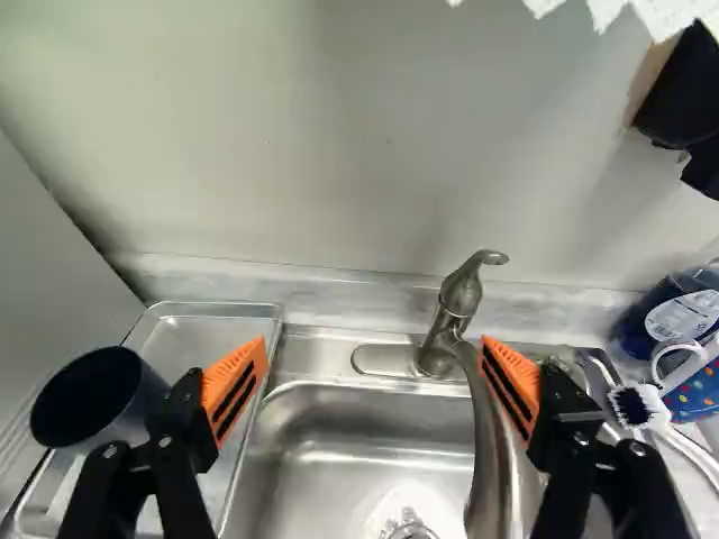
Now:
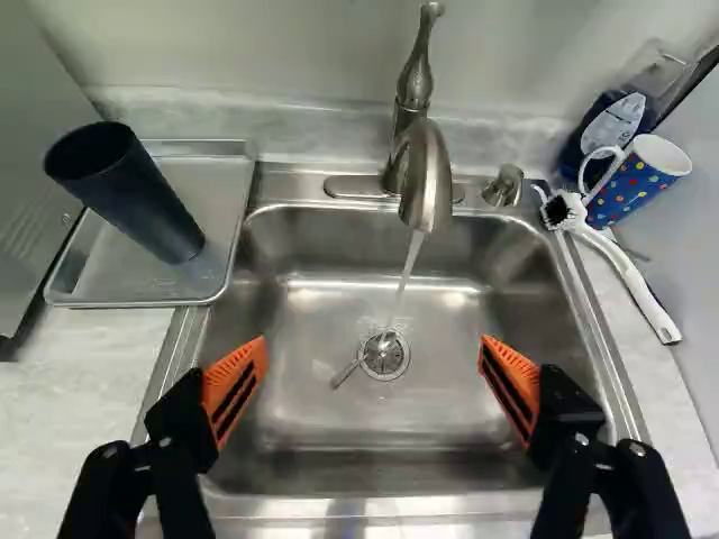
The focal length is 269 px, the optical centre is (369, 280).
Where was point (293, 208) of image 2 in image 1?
[315, 385]
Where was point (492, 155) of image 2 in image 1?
[538, 323]
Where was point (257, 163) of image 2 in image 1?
[282, 328]
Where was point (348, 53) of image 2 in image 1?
[387, 239]
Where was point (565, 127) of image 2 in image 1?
[622, 301]
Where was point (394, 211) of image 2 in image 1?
[433, 394]
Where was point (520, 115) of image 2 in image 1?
[569, 288]
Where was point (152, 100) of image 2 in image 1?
[184, 270]
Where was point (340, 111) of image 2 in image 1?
[375, 284]
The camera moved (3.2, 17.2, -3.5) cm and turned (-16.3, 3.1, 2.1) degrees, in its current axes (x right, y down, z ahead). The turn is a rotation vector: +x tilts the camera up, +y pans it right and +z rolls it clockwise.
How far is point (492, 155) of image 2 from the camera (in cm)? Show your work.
In image 1: (538, 323)
Lens distortion: small
Corrected for the turn = (538, 323) rotated by (16.3, -3.1, -2.1) degrees = (518, 240)
Disparity in y = 240 - 155 = 85 px
Pixels from centre = 240 - 280 = -40 px
Depth = (focal length * move down - pixels from centre * move ahead) / disparity = (269 * 17.2 - (-40) * (-3.5)) / 85 = (4626.8 - 140) / 85 = 4486.8 / 85 = 52.8 cm
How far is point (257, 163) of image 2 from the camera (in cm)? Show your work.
In image 1: (282, 328)
Lens distortion: small
Corrected for the turn = (282, 328) rotated by (16.3, -3.1, -2.1) degrees = (267, 254)
Disparity in y = 254 - 163 = 91 px
Pixels from centre = 254 - 280 = -26 px
Depth = (focal length * move down - pixels from centre * move ahead) / disparity = (269 * 17.2 - (-26) * (-3.5)) / 91 = (4626.8 - 91) / 91 = 4535.8 / 91 = 49.8 cm
